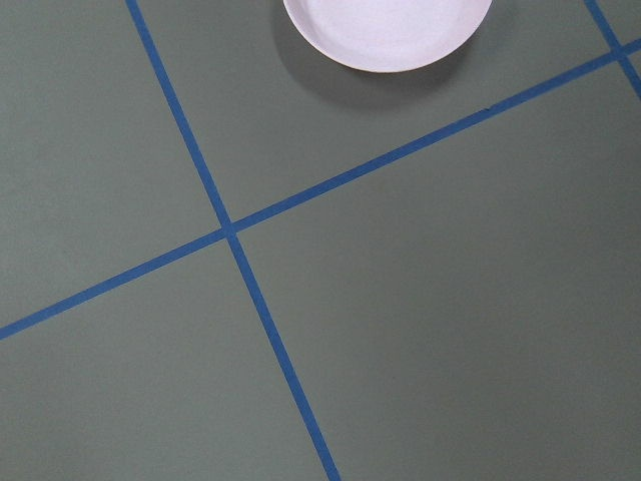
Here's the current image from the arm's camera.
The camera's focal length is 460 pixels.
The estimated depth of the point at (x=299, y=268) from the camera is 43.5 centimeters.
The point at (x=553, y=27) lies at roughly 44.5 centimeters from the camera.
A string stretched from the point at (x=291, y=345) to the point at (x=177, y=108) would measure 25.4 centimeters.
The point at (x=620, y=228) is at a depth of 42.3 centimeters.
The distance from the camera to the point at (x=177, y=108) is 45.6 centimeters.
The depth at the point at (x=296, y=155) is 44.5 centimeters.
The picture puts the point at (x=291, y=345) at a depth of 42.8 centimeters.
